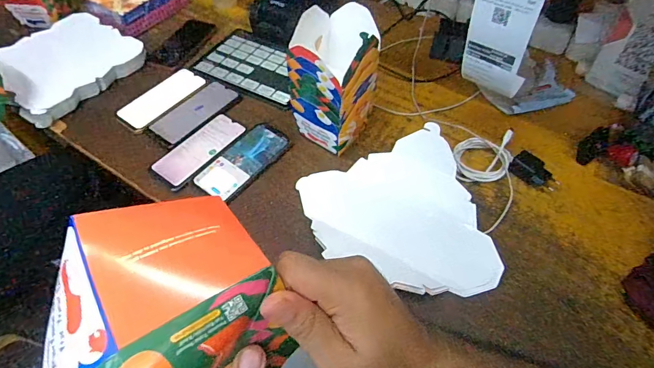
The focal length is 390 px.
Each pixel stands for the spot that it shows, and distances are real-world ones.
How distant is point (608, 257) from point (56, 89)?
3.169ft

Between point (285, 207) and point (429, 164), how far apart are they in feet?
0.75

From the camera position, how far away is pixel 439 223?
0.56m

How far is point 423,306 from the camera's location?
48.6 cm

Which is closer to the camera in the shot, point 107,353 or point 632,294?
point 107,353

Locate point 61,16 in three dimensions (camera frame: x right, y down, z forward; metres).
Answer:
(-0.569, -0.360, 0.893)

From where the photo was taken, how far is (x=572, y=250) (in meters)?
0.54

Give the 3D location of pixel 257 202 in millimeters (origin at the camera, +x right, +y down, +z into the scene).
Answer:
(-106, 28, 618)

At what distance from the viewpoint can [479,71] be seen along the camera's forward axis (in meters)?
0.56

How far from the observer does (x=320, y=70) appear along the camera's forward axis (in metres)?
0.52

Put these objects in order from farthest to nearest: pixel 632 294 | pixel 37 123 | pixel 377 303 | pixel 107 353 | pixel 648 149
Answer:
pixel 37 123, pixel 648 149, pixel 632 294, pixel 377 303, pixel 107 353

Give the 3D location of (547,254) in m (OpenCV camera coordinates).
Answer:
(0.311, 0.100, 0.530)

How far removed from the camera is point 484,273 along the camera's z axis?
52.0 centimetres

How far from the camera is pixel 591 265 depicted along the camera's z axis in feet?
1.71

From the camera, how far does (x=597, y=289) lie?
1.644ft

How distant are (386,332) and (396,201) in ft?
1.13

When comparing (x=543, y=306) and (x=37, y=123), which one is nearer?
(x=543, y=306)

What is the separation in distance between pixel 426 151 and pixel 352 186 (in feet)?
0.41

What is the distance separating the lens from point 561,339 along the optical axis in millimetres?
471

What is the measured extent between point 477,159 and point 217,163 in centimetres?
43.4

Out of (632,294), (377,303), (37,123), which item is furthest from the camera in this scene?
(37,123)

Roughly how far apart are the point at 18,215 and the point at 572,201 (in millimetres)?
990

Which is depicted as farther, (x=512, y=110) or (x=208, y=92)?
(x=208, y=92)
